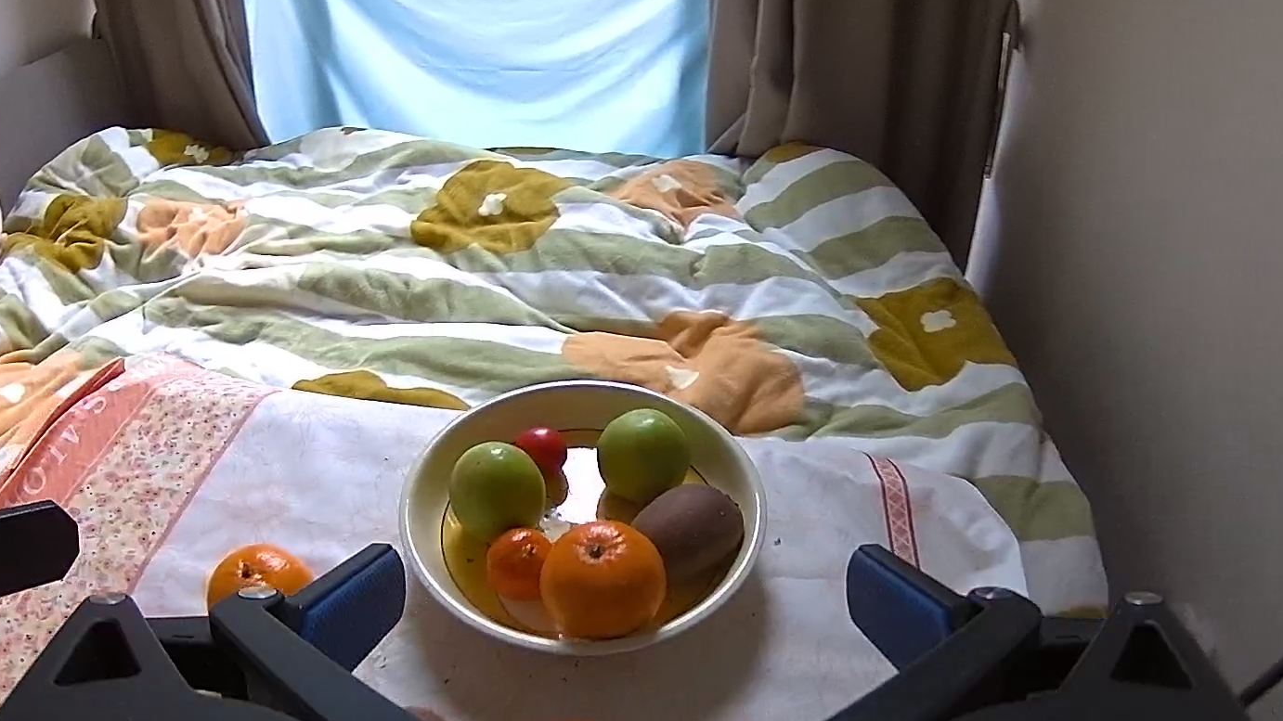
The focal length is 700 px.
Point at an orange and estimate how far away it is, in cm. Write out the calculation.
Position in the image: (602, 585)
Edge pixels: (541, 579), (666, 579)
Size in the image = 666 - 541 = 125 px
Actual size: about 5.7 cm
Distance from the camera = focal length * actual size / size in the image = 700 * 5.7 / 125 = 31.9 cm
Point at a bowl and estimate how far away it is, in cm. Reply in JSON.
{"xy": [561, 405], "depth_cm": 44.4}
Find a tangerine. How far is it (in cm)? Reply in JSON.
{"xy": [514, 560], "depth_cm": 33.3}
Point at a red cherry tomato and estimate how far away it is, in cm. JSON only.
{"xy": [555, 450], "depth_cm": 40.9}
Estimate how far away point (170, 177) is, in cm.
117.9
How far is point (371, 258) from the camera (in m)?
0.985
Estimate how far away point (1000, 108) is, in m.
1.152
